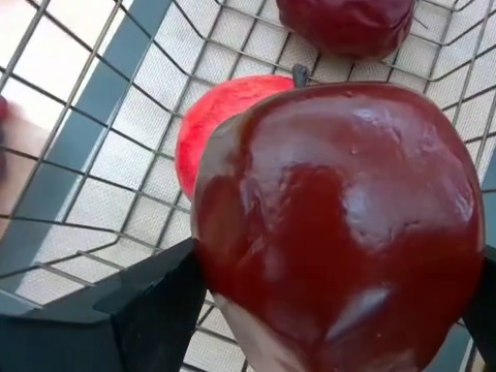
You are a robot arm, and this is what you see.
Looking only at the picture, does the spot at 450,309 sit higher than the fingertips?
No

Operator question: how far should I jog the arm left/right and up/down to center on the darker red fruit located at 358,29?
2.5 cm to the right, 7.3 cm up

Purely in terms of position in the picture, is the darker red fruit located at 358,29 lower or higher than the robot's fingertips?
Higher

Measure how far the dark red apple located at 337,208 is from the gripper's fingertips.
Roughly 4.7 cm

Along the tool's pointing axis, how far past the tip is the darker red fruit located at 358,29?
Roughly 10.3 cm

